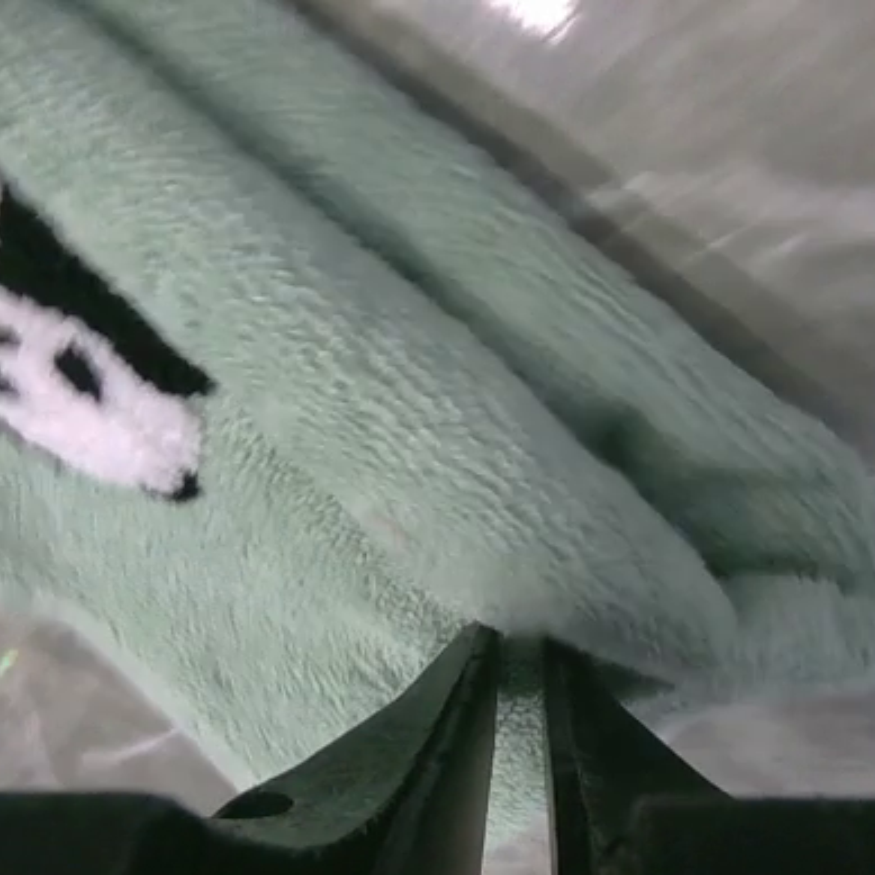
What's the sideways correction so the jaws line up with the towel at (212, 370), in mm?
Answer:
Best guess: 44 millimeters left.
How far must the jaws travel forward to reach the level of the towel, in mm?
Answer:
19 millimeters or so.
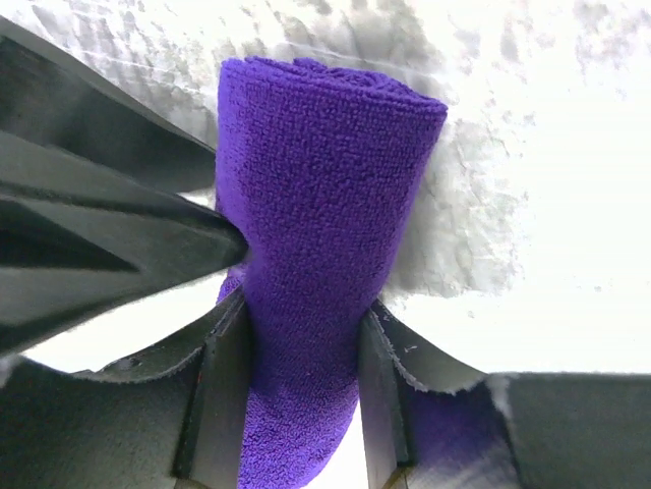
What's the sideways correction so the jaws line up with the deep purple towel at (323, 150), in mm?
Answer:
Best guess: 6 millimeters right.
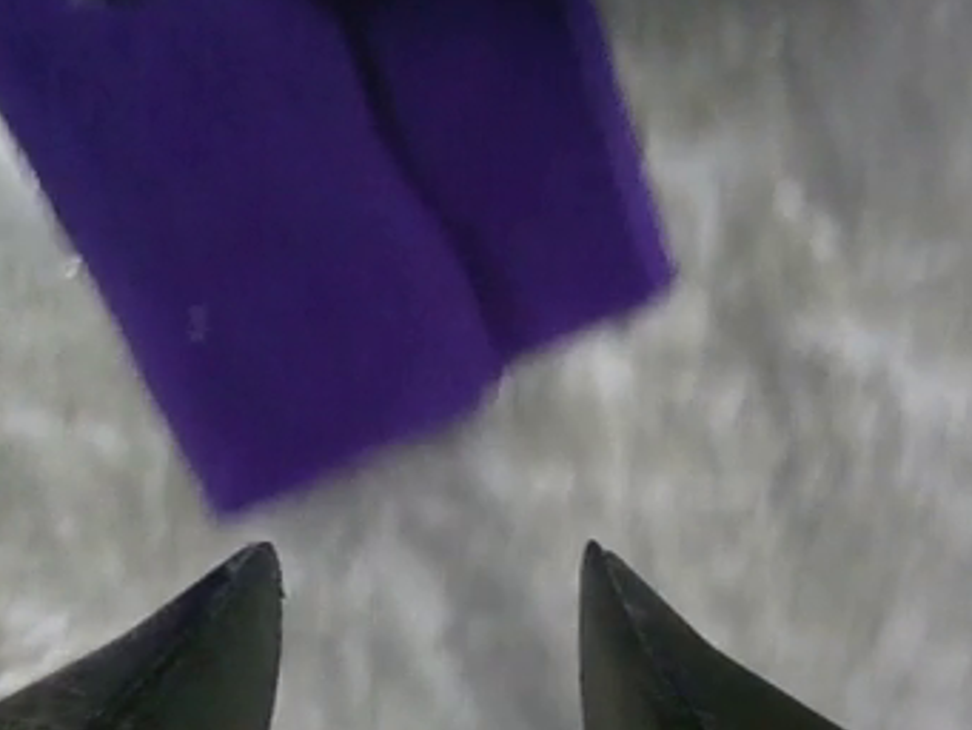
What's the sideways correction so the jaws line up with the deep purple towel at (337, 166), in mm?
Answer:
Best guess: 18 millimeters left.
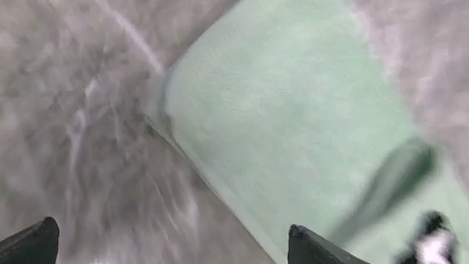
What's the sideways correction so the jaws line up with the green towel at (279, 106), in mm?
Answer:
Best guess: 57 millimeters right.
